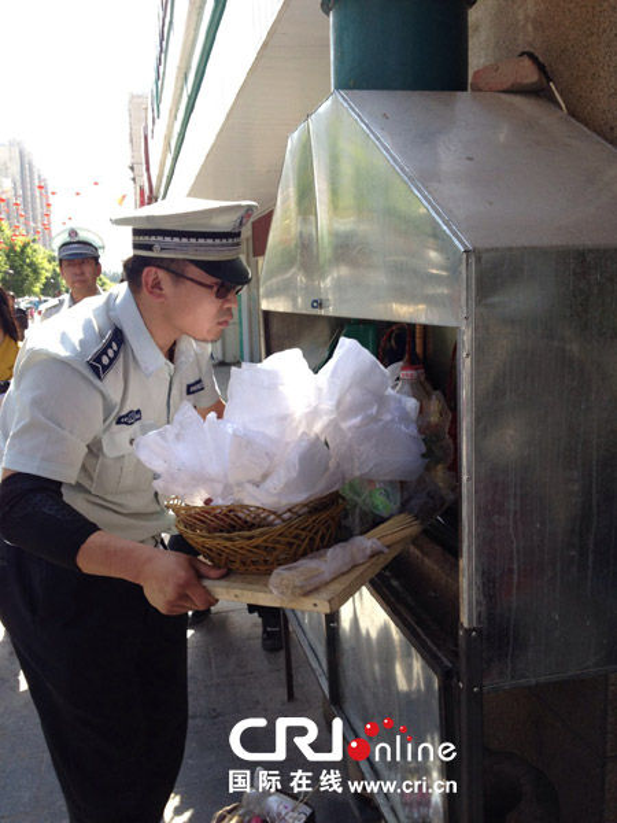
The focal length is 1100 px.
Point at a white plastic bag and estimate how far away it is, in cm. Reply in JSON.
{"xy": [289, 434], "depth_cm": 190.4}
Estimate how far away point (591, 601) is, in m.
1.717
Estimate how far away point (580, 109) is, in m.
2.022
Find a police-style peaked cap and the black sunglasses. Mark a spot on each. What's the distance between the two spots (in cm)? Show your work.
Police-style peaked cap: pixel (194, 233), depth: about 210.2 cm
Black sunglasses: pixel (214, 287), depth: about 212.1 cm
Difference in the image plane: about 10.7 cm
Depth difference = 212.1 - 210.2 = 1.9 cm
Total distance = sqrt(difference in the image plane^2 + depth difference^2) = sqrt(10.7^2 + 1.9^2) = 10.9 cm
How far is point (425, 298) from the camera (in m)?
1.694
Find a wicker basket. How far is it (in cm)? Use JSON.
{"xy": [258, 532], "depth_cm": 180.2}
